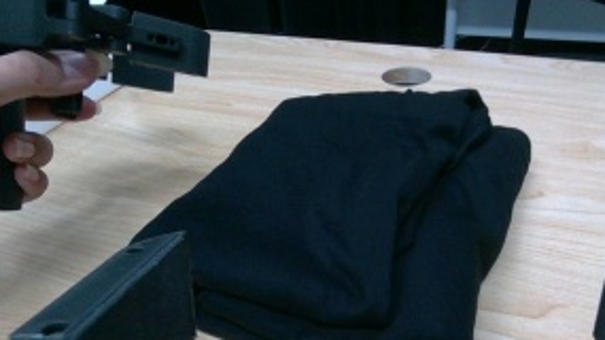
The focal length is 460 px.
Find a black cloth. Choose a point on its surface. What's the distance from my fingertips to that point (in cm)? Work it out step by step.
Where the fingertips would meet: pixel (383, 269), depth ≈ 11.2 cm
Black cloth: pixel (347, 217), depth ≈ 24.0 cm
Ahead = object depth - fingertip depth = 24.0 - 11.2 = 12.8 cm
Right of the fingertips ≈ -0.9 cm
Down from the fingertips ≈ -1.7 cm
Total distance = √(ahead² + right² + down²) = √(12.8² + (-0.9)² + (-1.7)²) = 12.9 cm
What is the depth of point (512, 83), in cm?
42.8
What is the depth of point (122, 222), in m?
0.30
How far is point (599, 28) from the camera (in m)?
1.61
